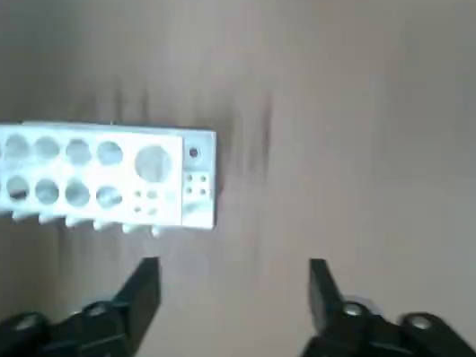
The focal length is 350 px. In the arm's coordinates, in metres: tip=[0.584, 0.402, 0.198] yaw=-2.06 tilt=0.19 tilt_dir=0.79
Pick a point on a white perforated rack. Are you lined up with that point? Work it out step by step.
White perforated rack: pixel (105, 175)
Where the gripper would land: (283, 189)
Offset right in the image ≈ -0.130 m
Offset up in the image ≈ 0.027 m
Image right, in the arm's axes = (cos(yaw), sin(yaw)) = (cos(-2.06), sin(-2.06)) = (-0.470, -0.883)
Image up, in the arm's axes = (-sin(yaw), cos(yaw)) = (0.883, -0.470)
Move = offset right × image right + offset up × image up = -0.130 × (-0.470, -0.883) + 0.027 × (0.883, -0.470) = (0.085, 0.102) m
New position = tip + move = (0.584, 0.402) + (0.085, 0.102) = (0.669, 0.504) m
Distance to move = √(0.085² + 0.102²) = 0.133 m
Lined up (within 0.02 m)? 0.133 ≥ 0.02, so no
